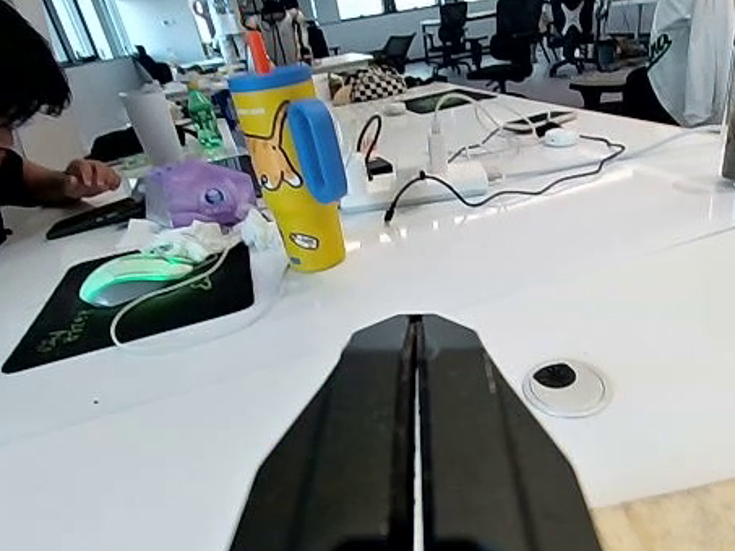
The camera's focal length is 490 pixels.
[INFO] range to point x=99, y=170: 1018 millimetres
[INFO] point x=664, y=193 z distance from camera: 596 millimetres
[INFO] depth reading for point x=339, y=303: 501 millimetres
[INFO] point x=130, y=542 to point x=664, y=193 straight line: 649 millimetres
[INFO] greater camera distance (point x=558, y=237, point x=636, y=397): point x=558, y=237
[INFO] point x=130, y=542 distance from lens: 290 millimetres
